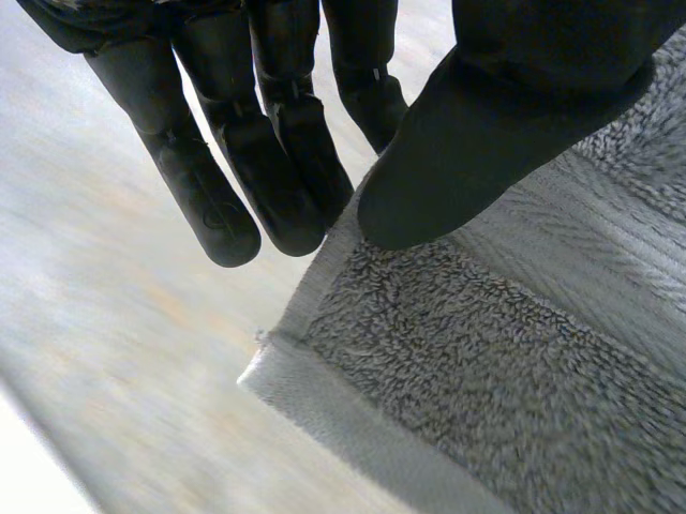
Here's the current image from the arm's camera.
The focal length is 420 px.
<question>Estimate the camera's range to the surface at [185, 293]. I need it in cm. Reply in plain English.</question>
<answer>In this image, the depth of the surface at [185, 293] is roughly 55.8 cm.</answer>
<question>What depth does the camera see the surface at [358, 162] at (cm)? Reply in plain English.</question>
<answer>The distance from the camera to the surface at [358, 162] is 58.2 cm.</answer>
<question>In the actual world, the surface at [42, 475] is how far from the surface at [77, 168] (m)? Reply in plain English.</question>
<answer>As the crow flies, the surface at [42, 475] to the surface at [77, 168] is 0.400 m.</answer>
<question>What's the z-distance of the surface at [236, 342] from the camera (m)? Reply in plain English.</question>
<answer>The camera is separated from the surface at [236, 342] by 0.546 m.</answer>
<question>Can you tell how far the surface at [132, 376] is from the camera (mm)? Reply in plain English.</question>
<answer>In this image, the depth of the surface at [132, 376] is roughly 540 mm.</answer>
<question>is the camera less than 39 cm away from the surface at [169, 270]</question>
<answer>no</answer>
